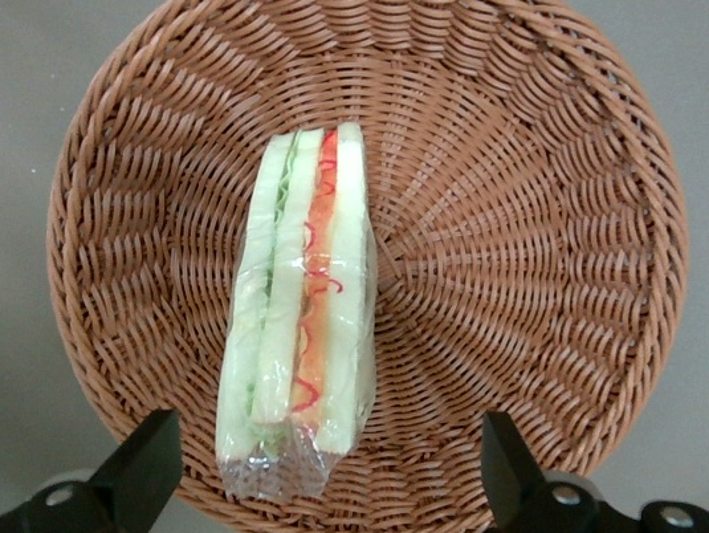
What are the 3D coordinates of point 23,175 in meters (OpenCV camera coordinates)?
(-0.185, -0.051, 0.291)

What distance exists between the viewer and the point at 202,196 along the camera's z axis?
0.901ft

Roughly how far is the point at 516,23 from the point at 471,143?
62mm

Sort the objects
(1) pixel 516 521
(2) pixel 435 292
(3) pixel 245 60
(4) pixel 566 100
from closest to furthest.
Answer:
1. (1) pixel 516 521
2. (4) pixel 566 100
3. (3) pixel 245 60
4. (2) pixel 435 292

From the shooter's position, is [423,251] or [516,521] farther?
[423,251]

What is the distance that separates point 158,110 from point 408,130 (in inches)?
4.77

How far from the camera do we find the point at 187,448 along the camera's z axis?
27.3 cm

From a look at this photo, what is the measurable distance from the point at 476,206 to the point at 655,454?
19.3 centimetres

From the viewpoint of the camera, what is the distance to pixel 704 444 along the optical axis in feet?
0.993

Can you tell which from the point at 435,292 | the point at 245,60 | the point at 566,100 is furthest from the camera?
the point at 435,292

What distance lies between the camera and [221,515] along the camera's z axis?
268 millimetres

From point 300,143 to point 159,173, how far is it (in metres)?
0.079

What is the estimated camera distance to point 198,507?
0.267 m

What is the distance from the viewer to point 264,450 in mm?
175

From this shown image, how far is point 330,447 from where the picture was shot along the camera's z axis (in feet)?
0.575

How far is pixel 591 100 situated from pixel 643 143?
0.029 m

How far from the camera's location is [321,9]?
230mm

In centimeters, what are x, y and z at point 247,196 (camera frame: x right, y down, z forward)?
(-5.6, -3.7, 27.3)

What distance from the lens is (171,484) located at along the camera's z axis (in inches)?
5.75

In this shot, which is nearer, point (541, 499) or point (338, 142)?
point (541, 499)

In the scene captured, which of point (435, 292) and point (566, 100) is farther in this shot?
point (435, 292)

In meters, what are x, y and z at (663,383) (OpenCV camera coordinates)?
(0.182, 0.069, 0.296)

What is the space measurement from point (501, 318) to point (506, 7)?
5.94 inches
